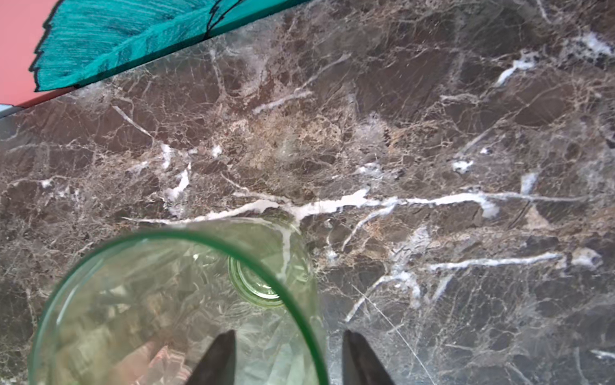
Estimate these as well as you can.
**If I drew a straight line from point (464, 38) to point (490, 301), how long would it be, in cm? Format: JSON**
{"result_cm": 17.0}

**the depth at point (426, 369), in cm? Format: JSON**
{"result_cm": 19.8}

**Could you estimate how far point (464, 38) is from the camera, in cm? Format: JSON**
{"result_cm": 20.1}

